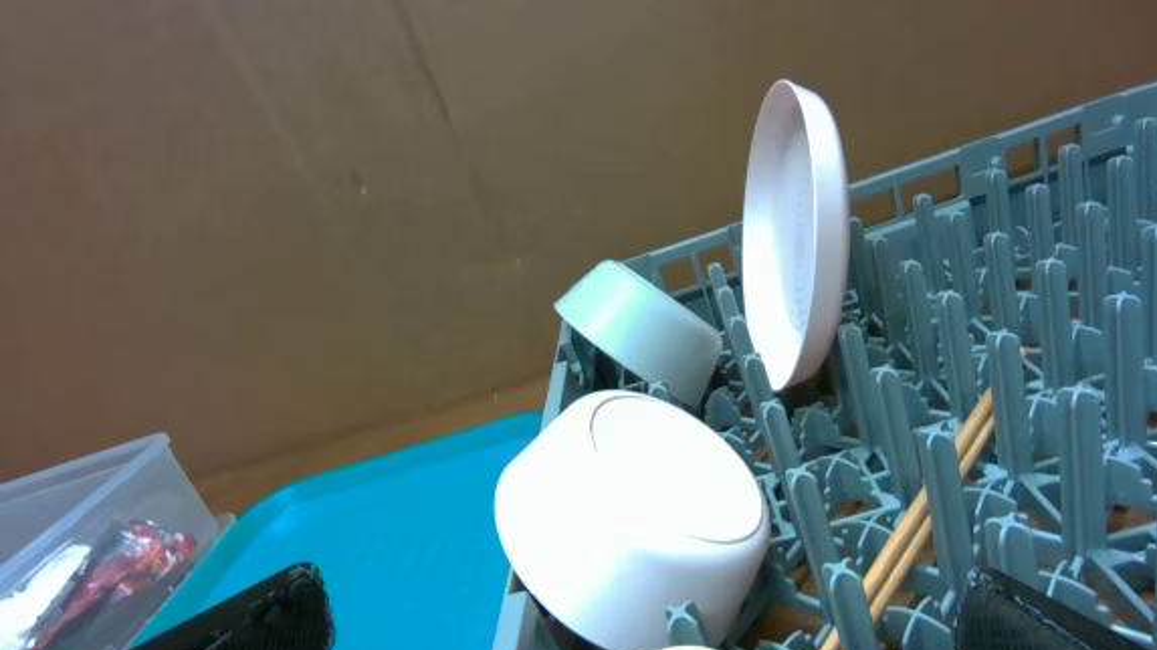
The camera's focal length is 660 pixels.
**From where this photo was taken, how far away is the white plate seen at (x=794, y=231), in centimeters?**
43.9

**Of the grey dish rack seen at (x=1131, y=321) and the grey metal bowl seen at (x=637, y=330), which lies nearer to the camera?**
grey dish rack

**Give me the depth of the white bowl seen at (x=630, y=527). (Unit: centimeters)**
23.2

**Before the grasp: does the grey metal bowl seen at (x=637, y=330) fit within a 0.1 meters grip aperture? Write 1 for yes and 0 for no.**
1

